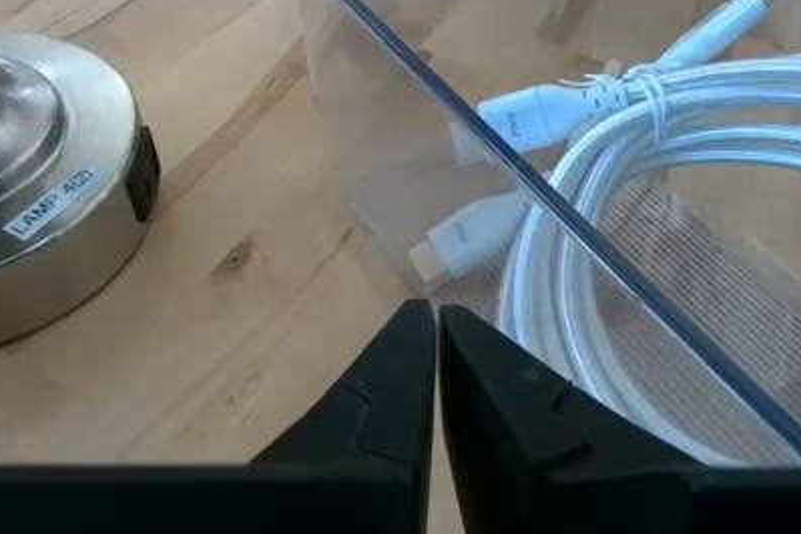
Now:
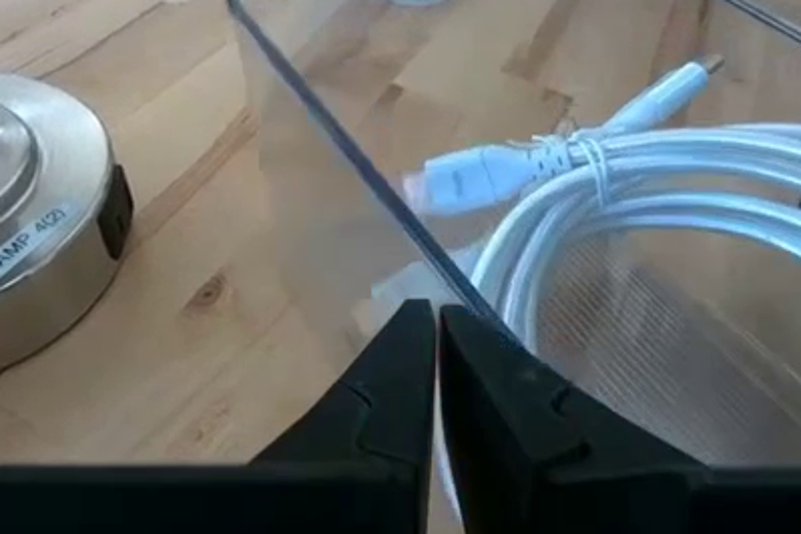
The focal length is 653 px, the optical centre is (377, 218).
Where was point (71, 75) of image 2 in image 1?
[96, 37]
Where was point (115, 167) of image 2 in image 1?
[142, 129]
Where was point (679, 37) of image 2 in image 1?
[716, 3]
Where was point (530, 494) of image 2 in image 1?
on the gripper
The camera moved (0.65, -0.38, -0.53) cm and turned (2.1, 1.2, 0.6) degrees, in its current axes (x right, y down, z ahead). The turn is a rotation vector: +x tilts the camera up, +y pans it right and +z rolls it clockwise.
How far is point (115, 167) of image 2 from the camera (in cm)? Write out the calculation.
In image 1: (142, 129)
Lens distortion: small
Corrected for the turn = (142, 129) rotated by (-2.1, -1.2, -0.6) degrees = (127, 155)
Parallax in x = 127 - 115 = 12 px
Pixels from centre = 127 - 377 = -250 px
Depth = (focal length × move right - pixels from centre × move ahead) / parallax = (653 × 0.65 - (-250) × (-0.53)) / 12 = (424.45 - 132.5) / 12 = 291.95 / 12 = 24.3 cm
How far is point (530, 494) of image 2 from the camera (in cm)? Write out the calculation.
In image 1: it moves with the camera, so can't triangulate
Depth ≈ 6.1 cm
